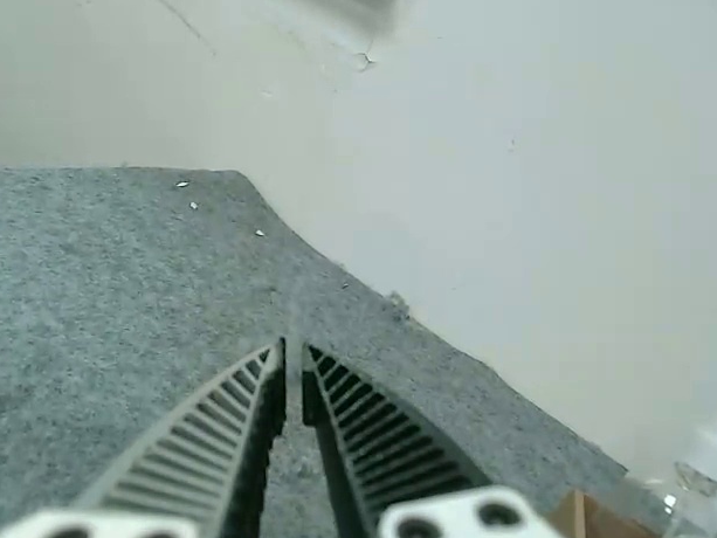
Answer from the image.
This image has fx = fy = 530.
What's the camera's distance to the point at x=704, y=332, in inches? 15.9 in.
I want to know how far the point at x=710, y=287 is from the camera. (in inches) 15.6 in.
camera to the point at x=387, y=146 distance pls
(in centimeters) 51.6 cm.
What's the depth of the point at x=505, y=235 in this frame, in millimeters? 472 mm.
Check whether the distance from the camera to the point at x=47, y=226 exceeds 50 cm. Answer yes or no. No.
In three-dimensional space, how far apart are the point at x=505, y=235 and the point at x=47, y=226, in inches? 13.9 in.
